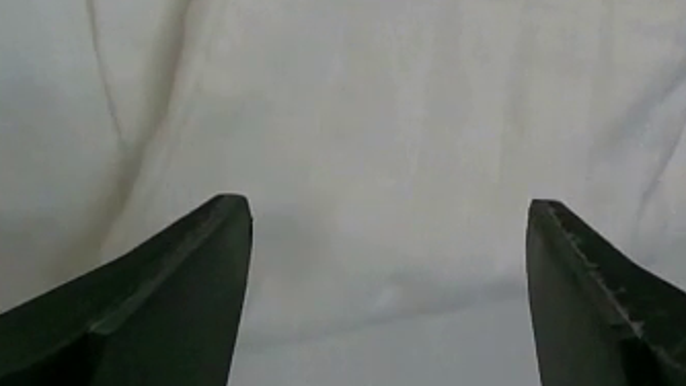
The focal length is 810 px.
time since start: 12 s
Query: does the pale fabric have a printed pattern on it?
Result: no, it looks plain, with just some creases and soft folds.
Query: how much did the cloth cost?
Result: can't tell from the photo
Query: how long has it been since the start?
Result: 12 seconds
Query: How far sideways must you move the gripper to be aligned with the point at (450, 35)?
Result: Looks like 0.018 metres to the right.
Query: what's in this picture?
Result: a close view of plain, wrinkled whitish fabric with two dark gripper fingers reaching in from the lower left and lower right.
